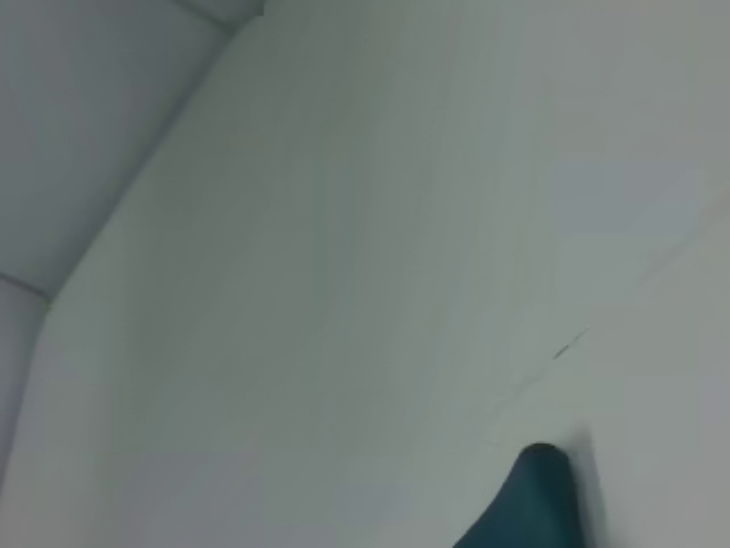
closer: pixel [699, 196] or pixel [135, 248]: Pixel [699, 196].
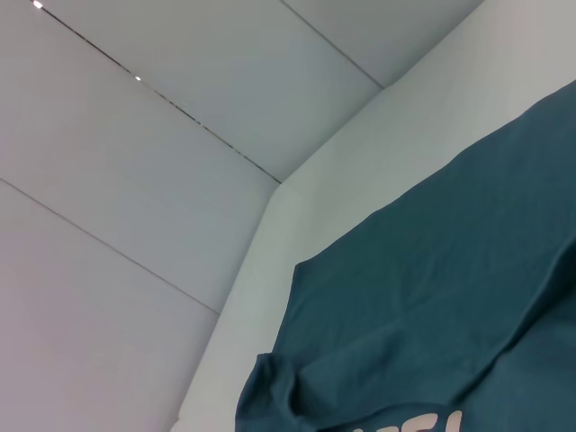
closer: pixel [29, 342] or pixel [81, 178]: Pixel [29, 342].
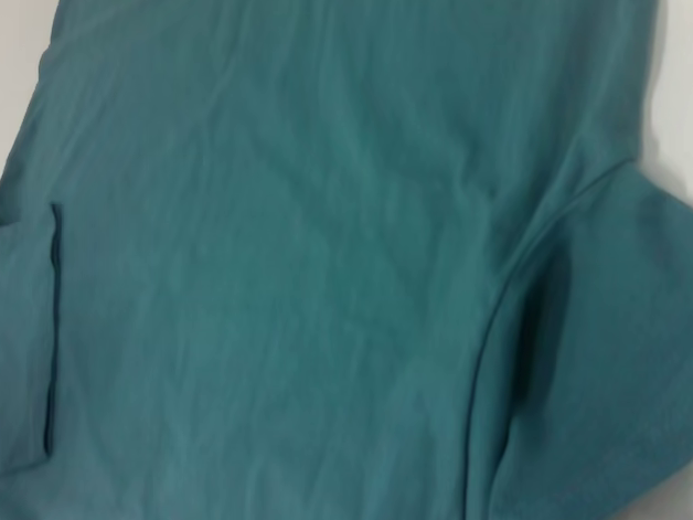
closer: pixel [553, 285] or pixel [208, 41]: Pixel [553, 285].
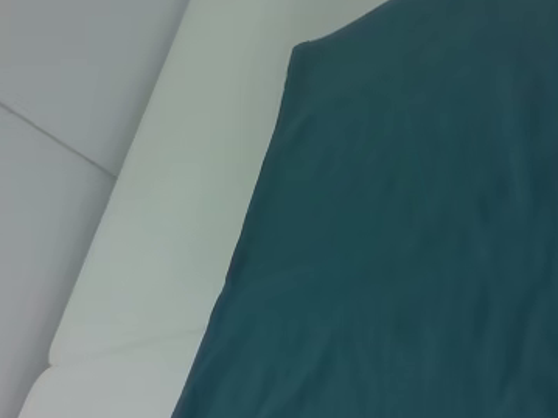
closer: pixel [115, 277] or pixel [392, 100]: Pixel [392, 100].
